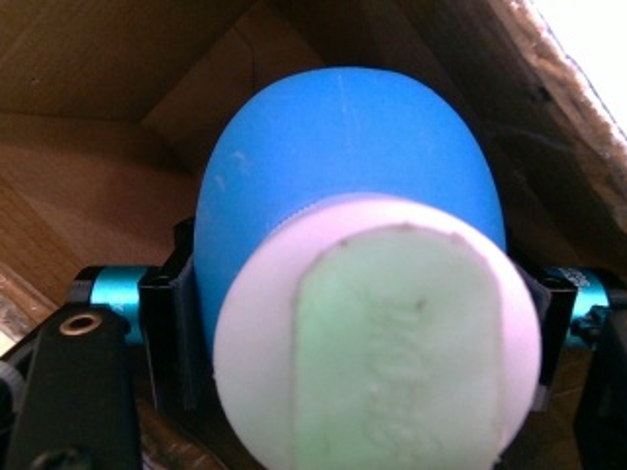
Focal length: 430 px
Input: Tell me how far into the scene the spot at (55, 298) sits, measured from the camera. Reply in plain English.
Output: The range from the camera to the spot at (55, 298) is 7.2cm.
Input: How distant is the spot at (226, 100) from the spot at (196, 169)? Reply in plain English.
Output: The Euclidean distance from the spot at (196, 169) to the spot at (226, 100) measures 3.8cm.
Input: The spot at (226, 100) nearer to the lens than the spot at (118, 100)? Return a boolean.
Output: False
